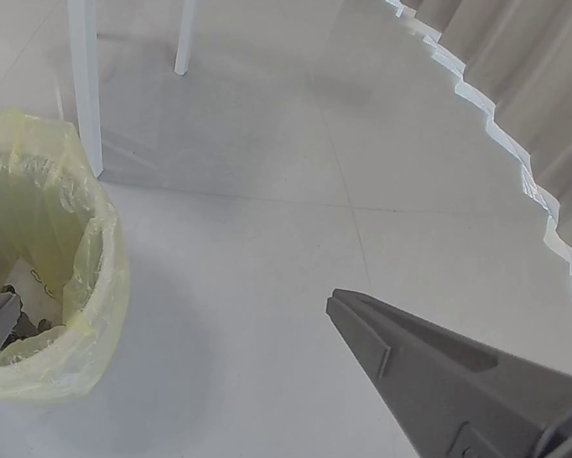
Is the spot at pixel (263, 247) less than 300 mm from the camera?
No.
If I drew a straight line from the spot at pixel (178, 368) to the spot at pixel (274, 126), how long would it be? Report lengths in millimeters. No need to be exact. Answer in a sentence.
The spot at pixel (178, 368) and the spot at pixel (274, 126) sit about 531 mm from each other.
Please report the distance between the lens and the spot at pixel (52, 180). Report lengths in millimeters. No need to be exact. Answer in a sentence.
Along the camera's viewing axis, the spot at pixel (52, 180) is 273 mm out.
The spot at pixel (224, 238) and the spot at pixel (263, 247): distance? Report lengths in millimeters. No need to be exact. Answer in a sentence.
The actual distance between the spot at pixel (224, 238) and the spot at pixel (263, 247) is close to 70 mm.
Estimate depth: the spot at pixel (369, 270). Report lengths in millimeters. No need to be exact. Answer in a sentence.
The spot at pixel (369, 270) lies at roughly 654 mm from the camera.
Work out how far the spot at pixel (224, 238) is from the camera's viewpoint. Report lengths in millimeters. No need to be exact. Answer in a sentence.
The distance from the camera to the spot at pixel (224, 238) is 573 mm.
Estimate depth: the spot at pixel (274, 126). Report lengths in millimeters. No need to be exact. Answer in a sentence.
The depth of the spot at pixel (274, 126) is 749 mm.
